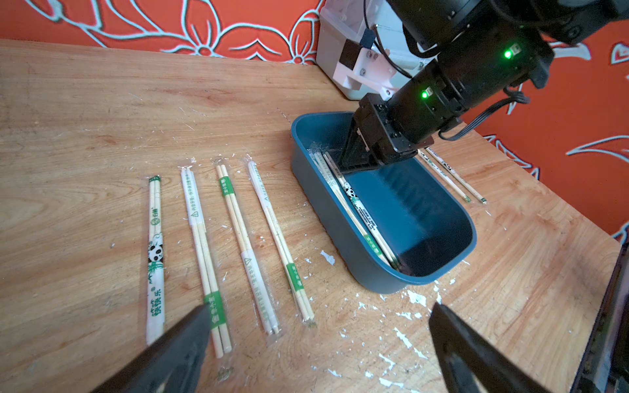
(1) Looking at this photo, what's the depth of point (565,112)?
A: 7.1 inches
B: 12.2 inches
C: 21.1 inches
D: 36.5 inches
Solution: C: 21.1 inches
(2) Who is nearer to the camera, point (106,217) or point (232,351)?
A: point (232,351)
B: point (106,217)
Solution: A: point (232,351)
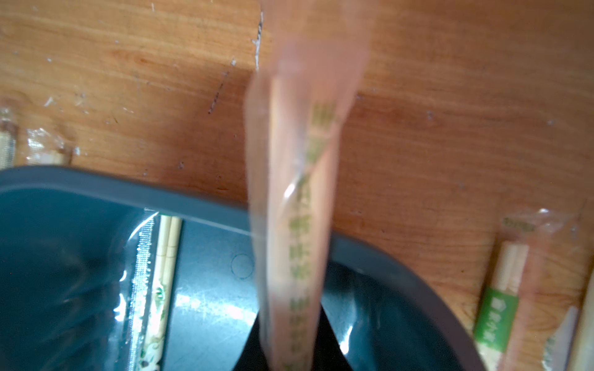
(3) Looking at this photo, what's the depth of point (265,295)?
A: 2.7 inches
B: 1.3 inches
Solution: A: 2.7 inches
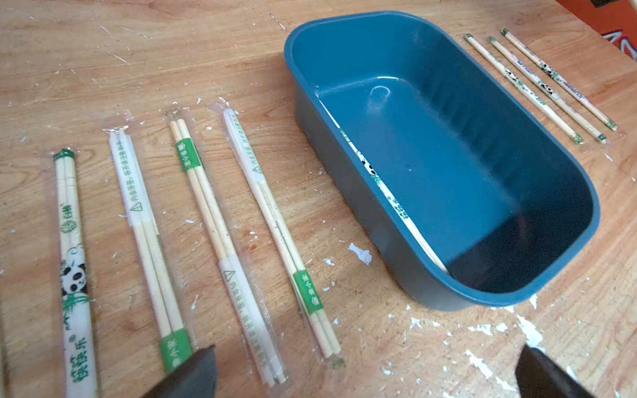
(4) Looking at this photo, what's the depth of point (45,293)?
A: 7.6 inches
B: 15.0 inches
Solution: A: 7.6 inches
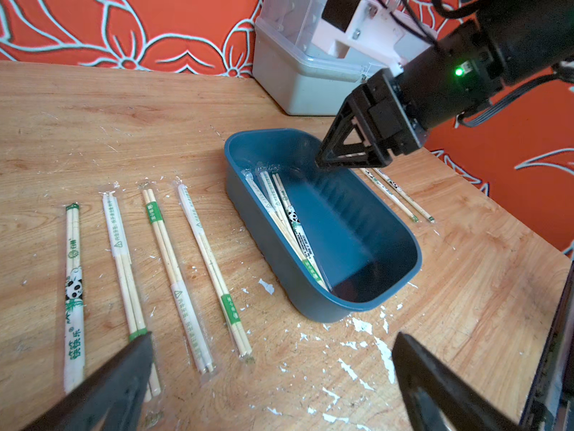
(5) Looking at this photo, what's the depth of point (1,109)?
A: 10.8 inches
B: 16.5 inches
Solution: A: 10.8 inches
